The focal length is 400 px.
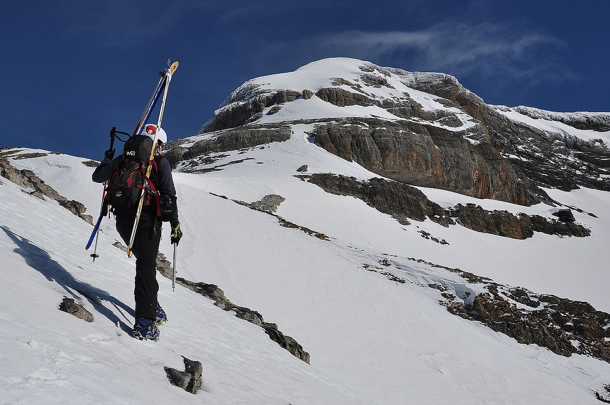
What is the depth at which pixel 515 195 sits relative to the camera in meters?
70.2

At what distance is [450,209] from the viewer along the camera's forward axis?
4334 centimetres

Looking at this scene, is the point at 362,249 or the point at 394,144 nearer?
the point at 362,249

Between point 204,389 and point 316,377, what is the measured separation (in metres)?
2.65

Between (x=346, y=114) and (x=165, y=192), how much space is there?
7701 centimetres

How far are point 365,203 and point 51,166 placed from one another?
2641 cm

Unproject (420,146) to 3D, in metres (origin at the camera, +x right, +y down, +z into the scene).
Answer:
(17.64, -8.61, 61.66)

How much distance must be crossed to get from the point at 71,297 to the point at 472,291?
15069mm

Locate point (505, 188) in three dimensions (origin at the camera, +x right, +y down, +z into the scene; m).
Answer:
(34.44, -2.35, 69.25)

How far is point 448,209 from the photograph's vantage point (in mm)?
43344

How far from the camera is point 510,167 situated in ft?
234

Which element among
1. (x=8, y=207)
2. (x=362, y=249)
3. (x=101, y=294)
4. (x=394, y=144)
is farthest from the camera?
(x=394, y=144)

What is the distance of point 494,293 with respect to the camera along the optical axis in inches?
629

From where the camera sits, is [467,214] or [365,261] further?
[467,214]

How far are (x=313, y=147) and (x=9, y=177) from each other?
46.5 metres

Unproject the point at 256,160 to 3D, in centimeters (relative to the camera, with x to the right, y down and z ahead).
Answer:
(-574, -505, 4778)

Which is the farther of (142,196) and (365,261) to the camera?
(365,261)

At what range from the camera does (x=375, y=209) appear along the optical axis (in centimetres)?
3841

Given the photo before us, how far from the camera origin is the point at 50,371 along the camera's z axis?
257 centimetres

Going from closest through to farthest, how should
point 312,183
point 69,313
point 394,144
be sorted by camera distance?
point 69,313
point 312,183
point 394,144

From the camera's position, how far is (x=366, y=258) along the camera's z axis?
64.9 feet

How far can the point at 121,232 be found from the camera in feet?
14.5

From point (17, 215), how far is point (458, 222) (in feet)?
132
